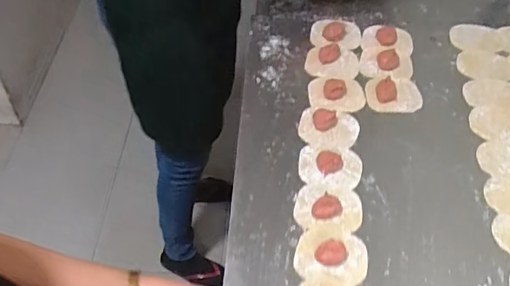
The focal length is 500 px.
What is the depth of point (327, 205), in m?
0.636
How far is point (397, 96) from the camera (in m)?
0.761
